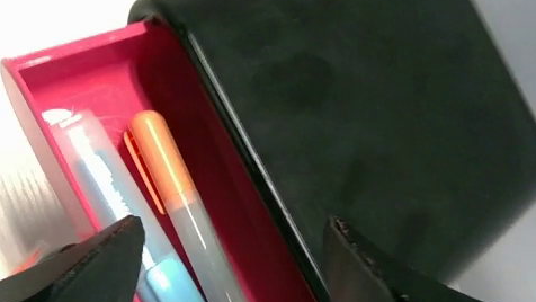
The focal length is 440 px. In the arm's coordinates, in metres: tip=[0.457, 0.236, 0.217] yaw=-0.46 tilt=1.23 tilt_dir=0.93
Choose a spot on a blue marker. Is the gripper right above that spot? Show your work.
Blue marker: at (169, 295)
Going straight down, the gripper lands at: (185, 247)
Offset right in the picture ≈ -0.008 m
Offset up in the picture ≈ -0.021 m
Picture right, in the arm's axes = (cos(yaw), sin(yaw)) = (cos(-0.46), sin(-0.46)) = (0.896, -0.444)
Picture up, in the arm's axes = (-sin(yaw), cos(yaw)) = (0.444, 0.896)
Move = offset right × picture right + offset up × picture up = -0.008 × (0.896, -0.444) + (-0.021) × (0.444, 0.896) = (-0.016, -0.015) m
Target = tip + move = (0.457, 0.236) + (-0.016, -0.015) = (0.441, 0.221) m
Distance to move = √((-0.016)² + (-0.015)²) = 0.022 m
Lined up (within 0.02 m)? 0.022 ≥ 0.02, so no
